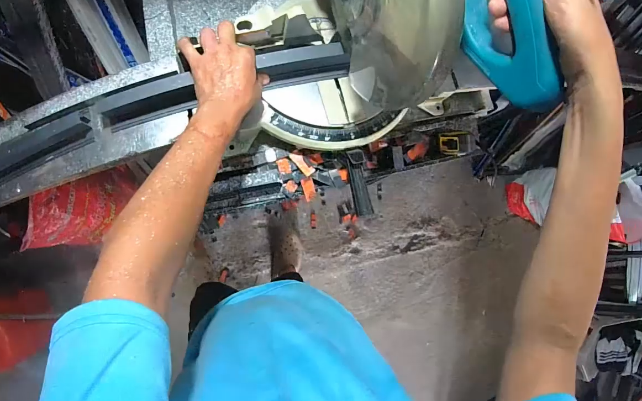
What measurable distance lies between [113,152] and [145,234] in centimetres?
28.2

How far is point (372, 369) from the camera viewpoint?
330mm

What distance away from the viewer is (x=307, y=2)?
1.637 feet

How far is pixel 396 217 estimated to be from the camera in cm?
148.9

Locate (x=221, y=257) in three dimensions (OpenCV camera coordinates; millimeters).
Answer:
(-402, 233, 1329)

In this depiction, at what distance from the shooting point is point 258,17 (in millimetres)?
411

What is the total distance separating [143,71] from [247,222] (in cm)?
93.4

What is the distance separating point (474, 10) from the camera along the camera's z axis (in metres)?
0.27

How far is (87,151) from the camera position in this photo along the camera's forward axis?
1.414 ft

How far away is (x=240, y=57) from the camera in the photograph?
399 mm

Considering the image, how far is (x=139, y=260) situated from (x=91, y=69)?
33.43 inches

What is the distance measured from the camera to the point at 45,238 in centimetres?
66.3

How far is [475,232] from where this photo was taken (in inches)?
60.39

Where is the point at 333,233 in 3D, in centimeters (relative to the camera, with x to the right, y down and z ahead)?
(5.4, 13.6, 142.3)

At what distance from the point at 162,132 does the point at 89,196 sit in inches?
18.12

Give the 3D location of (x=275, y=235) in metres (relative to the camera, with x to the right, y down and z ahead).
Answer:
(-0.179, 0.140, 1.332)
